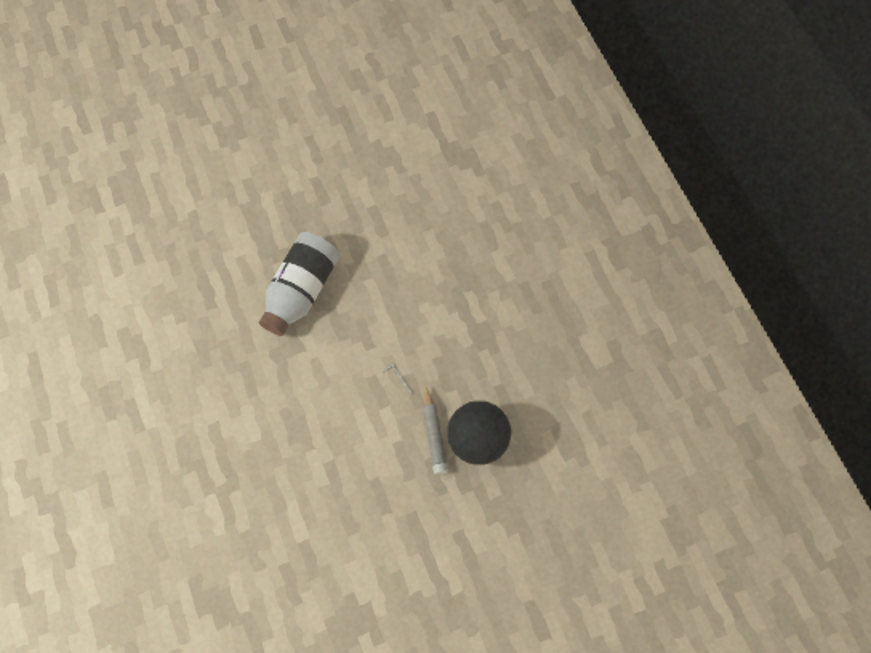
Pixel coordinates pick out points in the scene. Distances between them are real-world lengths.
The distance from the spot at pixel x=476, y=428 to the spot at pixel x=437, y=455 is 2.6 inches.
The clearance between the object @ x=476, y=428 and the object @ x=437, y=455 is 0.5 inches.
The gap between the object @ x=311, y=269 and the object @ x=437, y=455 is 6.2 inches.
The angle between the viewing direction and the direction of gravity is 22 deg.
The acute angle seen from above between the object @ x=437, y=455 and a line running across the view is 80 deg.
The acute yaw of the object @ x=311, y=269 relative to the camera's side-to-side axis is 65 deg.
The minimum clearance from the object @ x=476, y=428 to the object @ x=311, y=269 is 8.0 inches.
